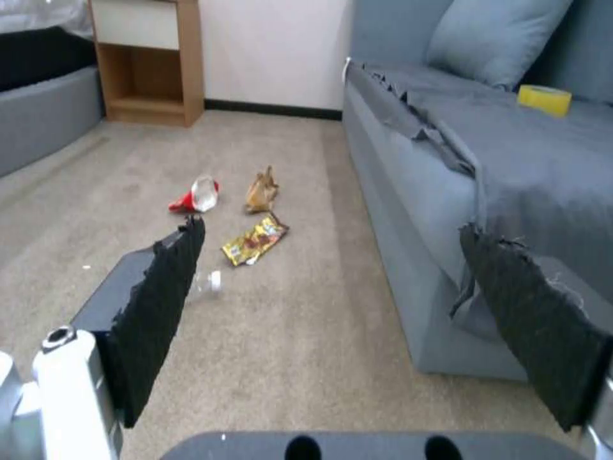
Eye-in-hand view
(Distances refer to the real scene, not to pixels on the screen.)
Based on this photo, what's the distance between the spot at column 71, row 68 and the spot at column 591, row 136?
1.79 m
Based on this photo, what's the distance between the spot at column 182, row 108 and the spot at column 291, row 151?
0.59 m
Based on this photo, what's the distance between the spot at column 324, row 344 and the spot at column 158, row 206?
0.65 m
